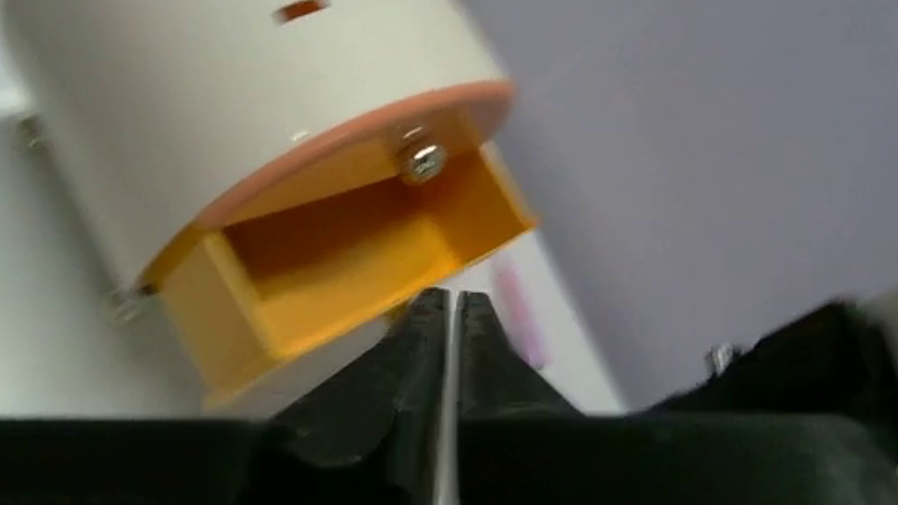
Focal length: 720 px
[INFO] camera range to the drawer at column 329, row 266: 44.9 centimetres
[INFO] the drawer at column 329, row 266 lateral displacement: 9.0 centimetres to the left
